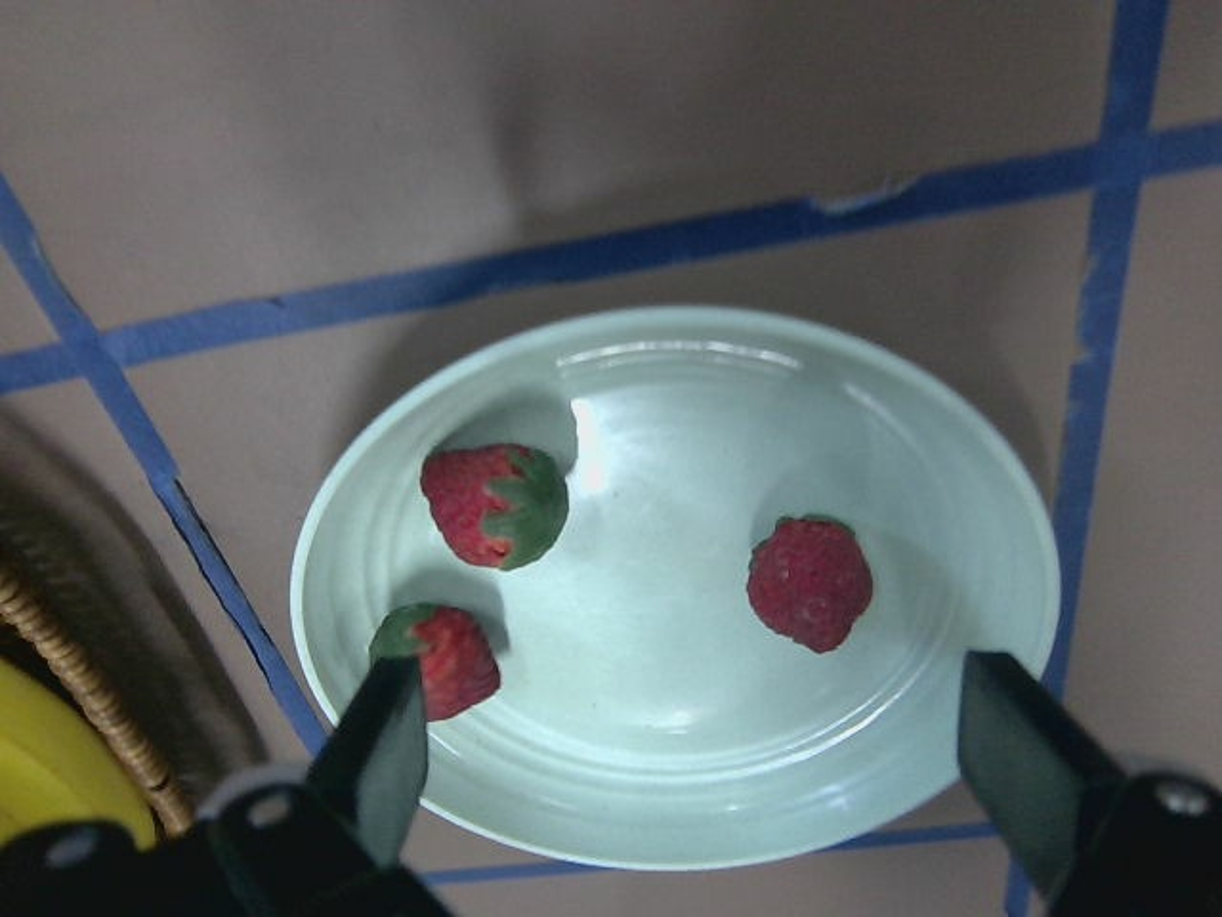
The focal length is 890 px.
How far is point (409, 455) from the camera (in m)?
0.21
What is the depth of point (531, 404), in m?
0.21
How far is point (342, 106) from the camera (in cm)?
17.9
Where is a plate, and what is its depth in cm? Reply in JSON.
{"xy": [667, 688], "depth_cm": 27.0}
